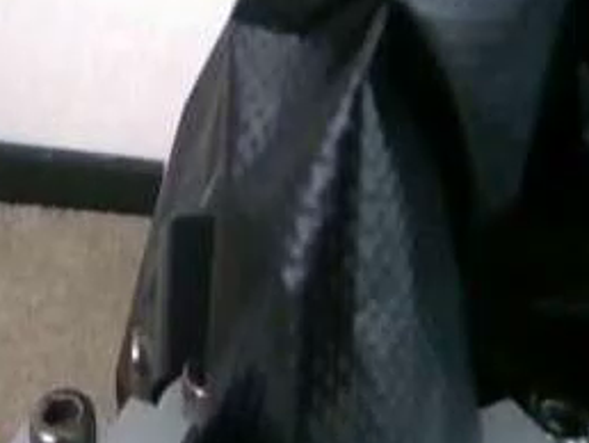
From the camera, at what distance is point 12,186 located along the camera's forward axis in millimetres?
615

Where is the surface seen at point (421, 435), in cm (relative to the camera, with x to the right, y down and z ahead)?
(1.2, 1.5, 7.2)

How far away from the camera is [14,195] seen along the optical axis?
0.620 metres

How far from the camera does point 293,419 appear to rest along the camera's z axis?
2.81 inches

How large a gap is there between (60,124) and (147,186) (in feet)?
0.335

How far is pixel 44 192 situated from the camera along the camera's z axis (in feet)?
2.078

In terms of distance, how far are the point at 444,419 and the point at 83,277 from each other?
0.590m

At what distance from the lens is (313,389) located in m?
0.071

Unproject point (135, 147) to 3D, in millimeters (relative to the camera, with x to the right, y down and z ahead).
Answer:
(-142, -50, 646)

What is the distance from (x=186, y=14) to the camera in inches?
22.45

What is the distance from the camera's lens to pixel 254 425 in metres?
0.077

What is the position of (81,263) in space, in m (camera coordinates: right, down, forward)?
(-0.189, 0.028, 0.635)

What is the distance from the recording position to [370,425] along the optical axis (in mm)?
71

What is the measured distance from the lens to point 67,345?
0.591 m
